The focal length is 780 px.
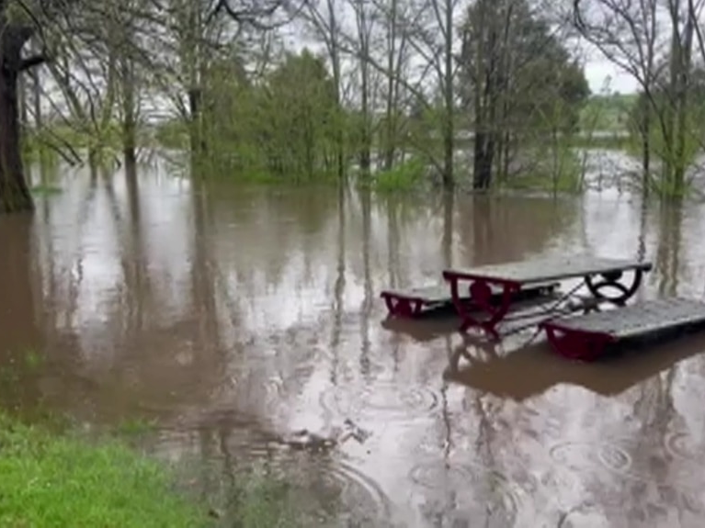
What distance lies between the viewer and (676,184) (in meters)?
19.3

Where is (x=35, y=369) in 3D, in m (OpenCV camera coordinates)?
(-2.19, 0.73, 5.39)

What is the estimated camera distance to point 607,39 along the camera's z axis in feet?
64.4

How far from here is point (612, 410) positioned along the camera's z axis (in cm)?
459

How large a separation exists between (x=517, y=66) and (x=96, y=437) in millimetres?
19119

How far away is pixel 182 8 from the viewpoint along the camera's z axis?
5.79m

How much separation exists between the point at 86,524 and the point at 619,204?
16098 mm

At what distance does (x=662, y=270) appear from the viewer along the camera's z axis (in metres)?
8.97

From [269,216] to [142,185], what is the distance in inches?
399

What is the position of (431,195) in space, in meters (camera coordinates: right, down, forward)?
(2.03, -1.77, 20.20)

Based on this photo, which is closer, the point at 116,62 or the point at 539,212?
the point at 116,62

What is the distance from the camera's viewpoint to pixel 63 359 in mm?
5652

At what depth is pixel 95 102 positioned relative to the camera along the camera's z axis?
6413 mm

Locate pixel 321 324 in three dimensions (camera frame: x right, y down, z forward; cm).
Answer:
(-27, 52, 666)

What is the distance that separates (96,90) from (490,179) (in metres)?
16.7

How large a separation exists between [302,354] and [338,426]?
1.50 m

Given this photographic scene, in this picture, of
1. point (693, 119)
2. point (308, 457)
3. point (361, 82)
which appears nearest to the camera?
point (308, 457)

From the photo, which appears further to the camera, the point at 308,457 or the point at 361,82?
the point at 361,82

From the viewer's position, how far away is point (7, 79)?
1515 centimetres

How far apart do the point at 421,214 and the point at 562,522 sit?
41.3 feet

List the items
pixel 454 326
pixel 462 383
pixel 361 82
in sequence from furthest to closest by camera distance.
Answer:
pixel 361 82 > pixel 454 326 > pixel 462 383

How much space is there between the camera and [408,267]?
30.9ft

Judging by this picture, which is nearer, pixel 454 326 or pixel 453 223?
pixel 454 326
